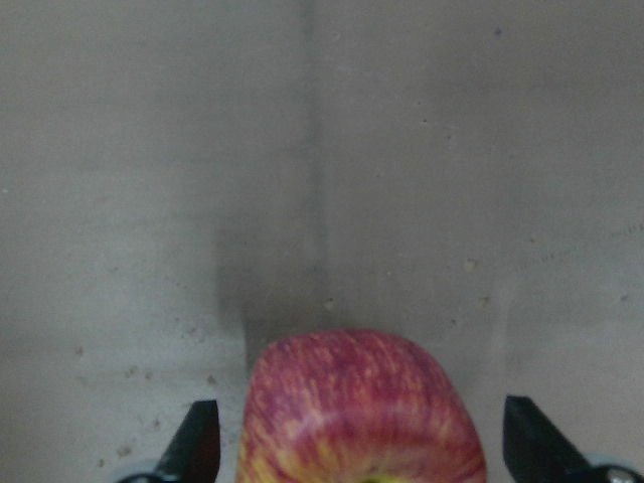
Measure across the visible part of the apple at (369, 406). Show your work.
True size ≈ 5.4 cm
Edges: (246, 406), (463, 406)
Apparent size = 463 − 246 = 217 px
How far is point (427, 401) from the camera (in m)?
0.106
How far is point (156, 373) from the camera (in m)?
0.165
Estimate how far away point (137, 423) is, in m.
0.167
